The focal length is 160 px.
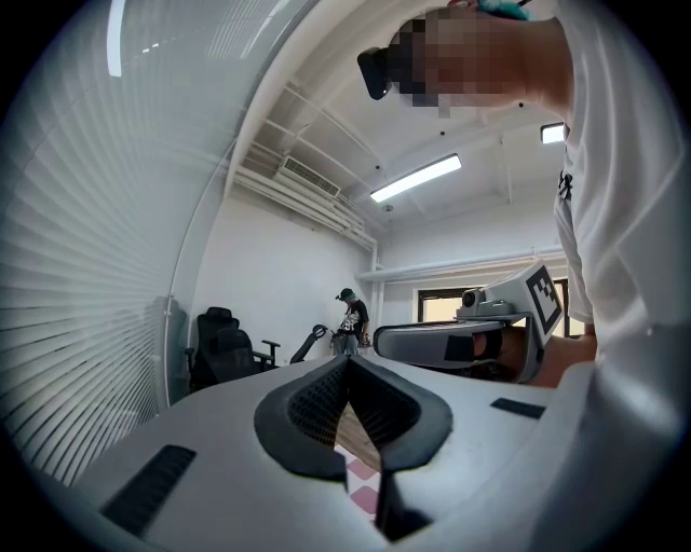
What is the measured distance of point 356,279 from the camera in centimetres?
335.4

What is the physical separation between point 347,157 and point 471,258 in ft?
7.78

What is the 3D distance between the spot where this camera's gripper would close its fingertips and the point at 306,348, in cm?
177.0

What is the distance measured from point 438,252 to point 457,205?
954mm

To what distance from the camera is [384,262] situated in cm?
330.9

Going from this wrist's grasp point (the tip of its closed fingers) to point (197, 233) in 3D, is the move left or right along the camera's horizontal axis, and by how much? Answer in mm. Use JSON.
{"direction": "left", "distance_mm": 1110}

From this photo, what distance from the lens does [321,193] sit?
7.154 feet

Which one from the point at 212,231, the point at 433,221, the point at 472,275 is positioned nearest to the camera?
the point at 212,231

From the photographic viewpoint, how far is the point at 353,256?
3.35m

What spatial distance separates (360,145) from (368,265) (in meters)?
2.46

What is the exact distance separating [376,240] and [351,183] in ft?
4.13

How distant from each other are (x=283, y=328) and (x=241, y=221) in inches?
64.13

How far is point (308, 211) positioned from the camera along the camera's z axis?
2.35 meters

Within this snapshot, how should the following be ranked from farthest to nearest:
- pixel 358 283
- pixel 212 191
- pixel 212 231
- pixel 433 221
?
1. pixel 358 283
2. pixel 433 221
3. pixel 212 231
4. pixel 212 191

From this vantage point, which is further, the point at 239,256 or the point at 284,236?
the point at 284,236

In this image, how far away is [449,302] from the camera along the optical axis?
8.560 ft

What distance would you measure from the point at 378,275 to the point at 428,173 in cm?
193.5

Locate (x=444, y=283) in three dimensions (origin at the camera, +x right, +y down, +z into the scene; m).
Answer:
(1.737, 0.132, 2.652)

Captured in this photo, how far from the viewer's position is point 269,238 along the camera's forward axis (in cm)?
222.4

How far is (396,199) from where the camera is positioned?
265.9 cm

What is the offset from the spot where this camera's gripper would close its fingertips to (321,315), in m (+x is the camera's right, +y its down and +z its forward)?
(-0.441, 0.619, 2.567)

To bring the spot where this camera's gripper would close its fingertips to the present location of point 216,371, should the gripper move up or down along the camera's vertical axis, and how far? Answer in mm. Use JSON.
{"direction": "down", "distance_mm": 608}

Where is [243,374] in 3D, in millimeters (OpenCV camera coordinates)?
(-831, 799, 1059)

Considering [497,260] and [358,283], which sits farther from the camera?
[358,283]

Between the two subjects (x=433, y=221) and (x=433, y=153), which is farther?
(x=433, y=221)

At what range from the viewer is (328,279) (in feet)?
9.41

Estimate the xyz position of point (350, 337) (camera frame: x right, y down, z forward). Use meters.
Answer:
(0.049, 0.900, 2.250)
